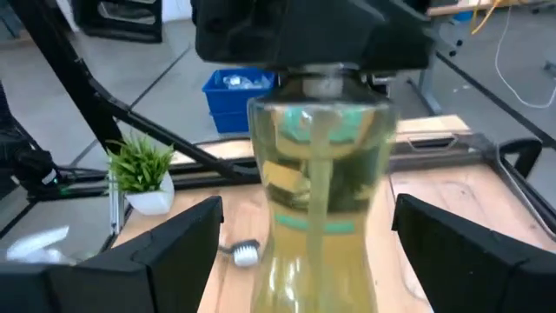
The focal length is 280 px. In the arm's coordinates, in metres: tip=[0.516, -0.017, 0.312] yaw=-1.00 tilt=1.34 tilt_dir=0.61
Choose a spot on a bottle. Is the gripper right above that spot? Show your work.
Bottle: at (323, 120)
Where the gripper would land: (306, 204)
Offset right in the picture ≈ 0.009 m
Offset up in the picture ≈ -0.001 m
Picture right, in the arm's axes = (cos(yaw), sin(yaw)) = (cos(-1.00), sin(-1.00)) = (0.540, -0.841)
Picture up, in the arm's axes = (-sin(yaw), cos(yaw)) = (0.841, 0.540)
Move = offset right * picture right + offset up * picture up = 0.009 * (0.540, -0.841) + (-0.001) * (0.841, 0.540) = (0.004, -0.008) m
Goal = tip + move = (0.516, -0.017) + (0.004, -0.008) = (0.520, -0.025) m
Distance to move = sqrt(0.004^2 + (-0.008)^2) = 0.009 m
Lined up (within 0.02 m)? 0.009 < 0.02, so yes
